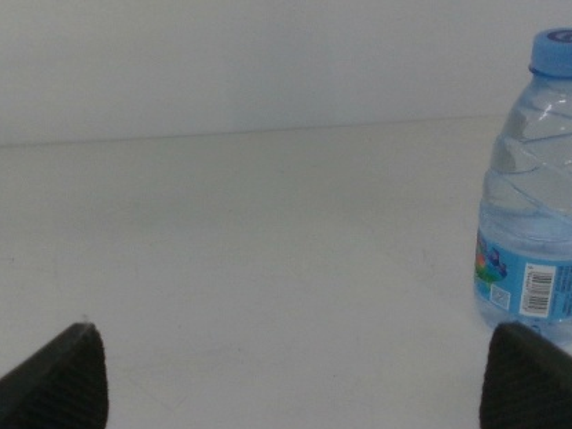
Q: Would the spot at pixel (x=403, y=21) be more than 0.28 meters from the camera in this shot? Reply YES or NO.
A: YES.
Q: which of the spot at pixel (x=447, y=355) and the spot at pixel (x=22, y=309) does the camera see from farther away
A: The spot at pixel (x=22, y=309), I'd say.
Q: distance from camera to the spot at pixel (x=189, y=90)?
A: Looks like 0.620 meters.
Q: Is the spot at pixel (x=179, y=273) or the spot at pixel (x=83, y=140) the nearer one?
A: The spot at pixel (x=179, y=273) is closer.
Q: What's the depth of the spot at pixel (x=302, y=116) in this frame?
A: Close to 0.631 meters.
